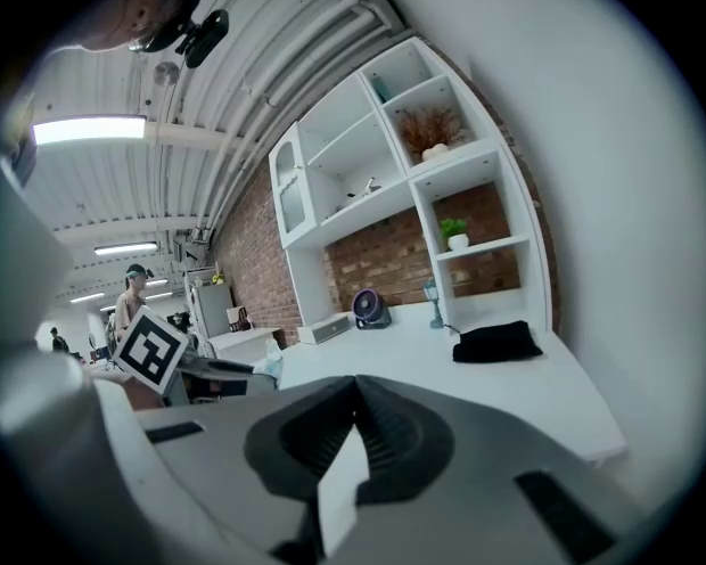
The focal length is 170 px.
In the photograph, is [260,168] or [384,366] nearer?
[384,366]

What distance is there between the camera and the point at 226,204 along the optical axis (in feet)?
6.768

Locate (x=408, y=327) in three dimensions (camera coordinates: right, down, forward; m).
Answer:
(0.231, 0.188, 0.686)

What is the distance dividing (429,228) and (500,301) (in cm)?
39.6

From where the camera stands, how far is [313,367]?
52.7 cm

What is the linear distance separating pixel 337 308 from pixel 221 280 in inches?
91.91

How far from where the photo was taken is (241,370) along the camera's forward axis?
8.85 inches

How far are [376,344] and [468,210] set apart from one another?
66.3cm

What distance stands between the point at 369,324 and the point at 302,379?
1.466 feet

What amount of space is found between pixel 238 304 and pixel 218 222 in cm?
148.8

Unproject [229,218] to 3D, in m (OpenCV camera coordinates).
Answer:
(-1.875, -0.985, 2.214)

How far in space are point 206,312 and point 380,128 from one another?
287.0 cm

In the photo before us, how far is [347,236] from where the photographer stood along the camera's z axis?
3.293 feet

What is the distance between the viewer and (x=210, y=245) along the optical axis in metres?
3.039

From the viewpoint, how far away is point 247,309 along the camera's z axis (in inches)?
83.41

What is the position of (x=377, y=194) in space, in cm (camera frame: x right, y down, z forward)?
(8.1, -29.4, 53.4)

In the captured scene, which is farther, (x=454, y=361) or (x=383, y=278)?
(x=383, y=278)

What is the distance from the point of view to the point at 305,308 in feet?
2.975

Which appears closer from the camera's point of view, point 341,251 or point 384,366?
point 384,366

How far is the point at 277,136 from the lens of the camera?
1.317 meters

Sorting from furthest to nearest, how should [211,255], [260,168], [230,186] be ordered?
[211,255], [230,186], [260,168]

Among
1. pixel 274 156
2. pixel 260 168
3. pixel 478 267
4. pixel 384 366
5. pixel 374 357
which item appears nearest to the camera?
pixel 384 366

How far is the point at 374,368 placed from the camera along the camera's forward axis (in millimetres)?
439
